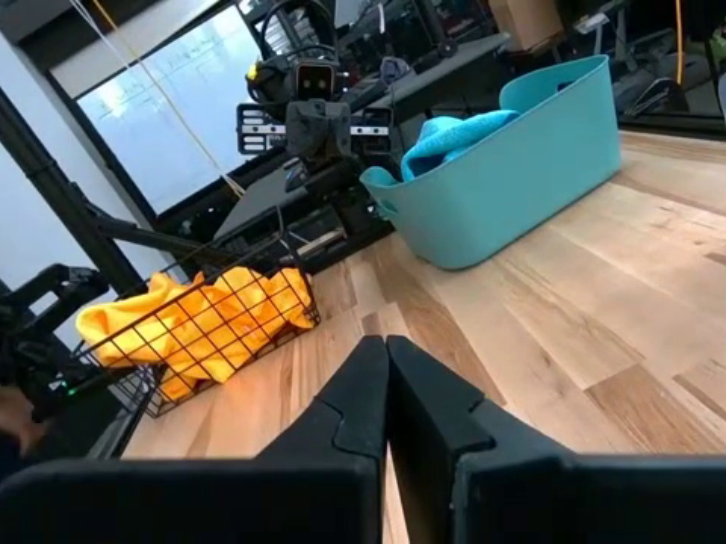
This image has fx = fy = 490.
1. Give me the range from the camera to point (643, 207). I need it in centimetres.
~47.1 centimetres
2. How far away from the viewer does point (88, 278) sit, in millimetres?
~932 millimetres
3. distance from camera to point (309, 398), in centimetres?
~47.0 centimetres
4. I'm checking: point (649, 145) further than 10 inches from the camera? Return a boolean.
True
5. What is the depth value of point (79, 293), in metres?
~0.927 metres
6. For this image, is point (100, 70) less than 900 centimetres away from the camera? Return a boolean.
True
